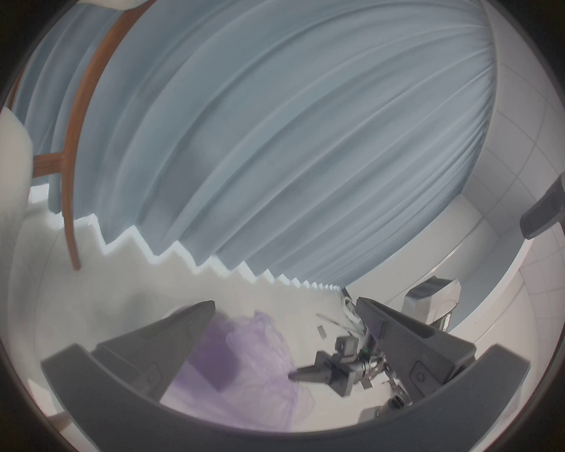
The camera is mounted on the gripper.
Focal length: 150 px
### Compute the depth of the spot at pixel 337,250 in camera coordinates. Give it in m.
Approx. 1.096m

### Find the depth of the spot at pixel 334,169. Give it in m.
Approx. 0.546m

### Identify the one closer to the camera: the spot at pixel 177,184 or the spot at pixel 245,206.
The spot at pixel 177,184

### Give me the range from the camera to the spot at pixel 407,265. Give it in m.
Approx. 1.947m

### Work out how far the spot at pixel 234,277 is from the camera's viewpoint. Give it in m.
Approx. 0.802m

